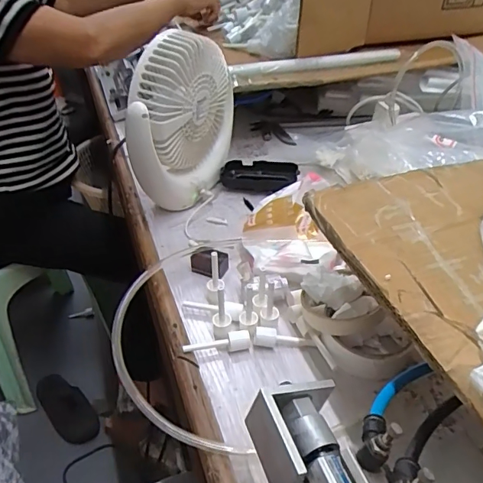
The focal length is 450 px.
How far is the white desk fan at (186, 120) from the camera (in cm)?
60.0
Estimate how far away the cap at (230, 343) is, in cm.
44.1
